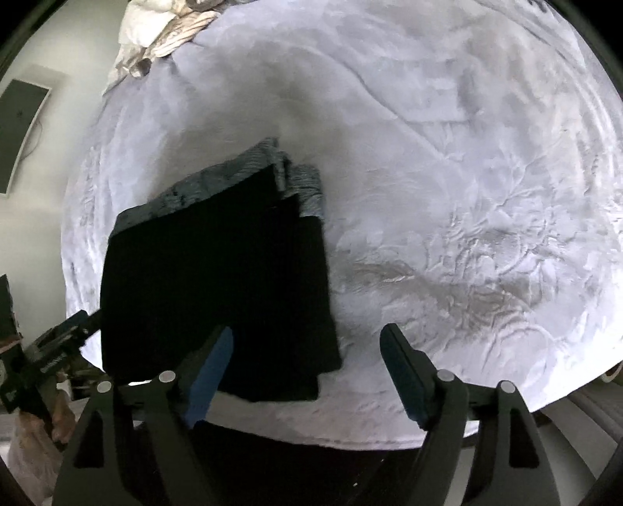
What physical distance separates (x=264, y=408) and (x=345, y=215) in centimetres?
19.4

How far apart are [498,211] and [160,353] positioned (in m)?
0.33

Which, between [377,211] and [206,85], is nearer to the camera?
[377,211]

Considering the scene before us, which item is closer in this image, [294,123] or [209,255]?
[209,255]

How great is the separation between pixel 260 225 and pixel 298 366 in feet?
0.30

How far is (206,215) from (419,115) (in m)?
0.22

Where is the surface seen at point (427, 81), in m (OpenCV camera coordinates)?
(0.132, -0.198, 0.177)

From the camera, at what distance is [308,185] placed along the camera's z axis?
0.603ft

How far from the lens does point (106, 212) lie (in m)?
0.34

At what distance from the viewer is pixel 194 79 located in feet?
0.92

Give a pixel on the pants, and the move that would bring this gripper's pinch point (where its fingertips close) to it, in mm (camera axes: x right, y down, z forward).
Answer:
(218, 280), offset (-63, -25, 34)

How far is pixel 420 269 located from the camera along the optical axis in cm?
17.4

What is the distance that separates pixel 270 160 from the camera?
157 millimetres

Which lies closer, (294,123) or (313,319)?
(313,319)

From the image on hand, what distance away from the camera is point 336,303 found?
19.1 cm

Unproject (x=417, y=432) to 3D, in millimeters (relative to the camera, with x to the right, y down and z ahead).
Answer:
(93, 139, 147)

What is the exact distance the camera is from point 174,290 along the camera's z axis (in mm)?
184

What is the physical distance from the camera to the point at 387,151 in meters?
0.19
